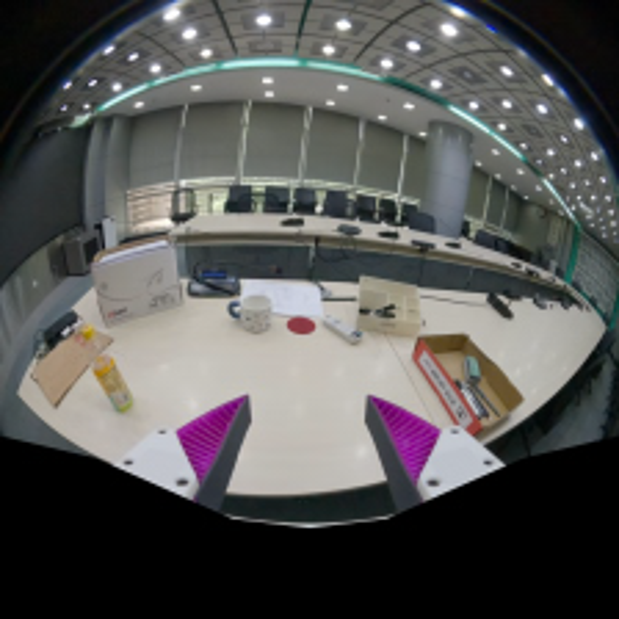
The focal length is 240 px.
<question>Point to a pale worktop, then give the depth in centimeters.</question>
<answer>(277, 374), 57cm</answer>
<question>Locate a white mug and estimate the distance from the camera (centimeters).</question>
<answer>(252, 313), 67cm</answer>
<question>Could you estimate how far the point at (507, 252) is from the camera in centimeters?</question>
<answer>Around 336cm</answer>
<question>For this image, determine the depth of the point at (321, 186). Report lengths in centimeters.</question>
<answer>Around 511cm</answer>
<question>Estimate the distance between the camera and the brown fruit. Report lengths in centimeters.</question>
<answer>Not in the image</answer>
